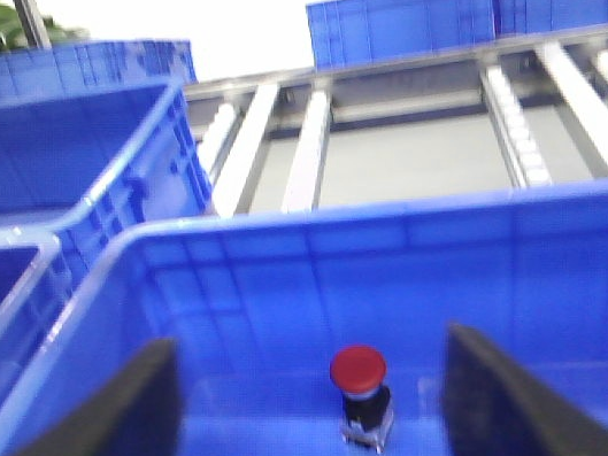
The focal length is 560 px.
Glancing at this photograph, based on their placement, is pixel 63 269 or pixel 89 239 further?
pixel 89 239

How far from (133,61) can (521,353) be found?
4.746ft

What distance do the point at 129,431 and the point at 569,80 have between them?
0.915 meters

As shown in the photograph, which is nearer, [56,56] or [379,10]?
[379,10]

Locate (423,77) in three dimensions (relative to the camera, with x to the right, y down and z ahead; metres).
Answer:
(0.217, -0.274, 1.029)

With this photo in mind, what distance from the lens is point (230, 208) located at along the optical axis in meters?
0.732

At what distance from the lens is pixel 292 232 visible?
40.4 cm

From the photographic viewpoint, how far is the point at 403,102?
1.055 m

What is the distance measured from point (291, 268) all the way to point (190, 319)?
0.105m

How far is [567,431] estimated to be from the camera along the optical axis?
0.076m

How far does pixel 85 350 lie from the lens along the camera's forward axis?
35.6 centimetres

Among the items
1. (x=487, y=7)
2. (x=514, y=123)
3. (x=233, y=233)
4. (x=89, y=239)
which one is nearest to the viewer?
(x=233, y=233)

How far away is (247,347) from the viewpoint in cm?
47.9

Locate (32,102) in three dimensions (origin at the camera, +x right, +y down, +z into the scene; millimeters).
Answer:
(-356, -164, 742)

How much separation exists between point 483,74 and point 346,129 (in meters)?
0.259

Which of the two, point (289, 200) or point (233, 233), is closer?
point (233, 233)

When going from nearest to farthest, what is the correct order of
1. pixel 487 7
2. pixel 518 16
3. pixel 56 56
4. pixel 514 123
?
pixel 514 123
pixel 487 7
pixel 56 56
pixel 518 16

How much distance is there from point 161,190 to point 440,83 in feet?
2.034

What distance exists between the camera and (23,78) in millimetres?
1533

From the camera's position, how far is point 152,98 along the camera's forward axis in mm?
719

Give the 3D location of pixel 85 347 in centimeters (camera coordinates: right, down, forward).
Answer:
(-13.7, 7.5, 35.6)

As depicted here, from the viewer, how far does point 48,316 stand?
417 mm

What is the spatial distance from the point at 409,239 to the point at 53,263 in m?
0.262
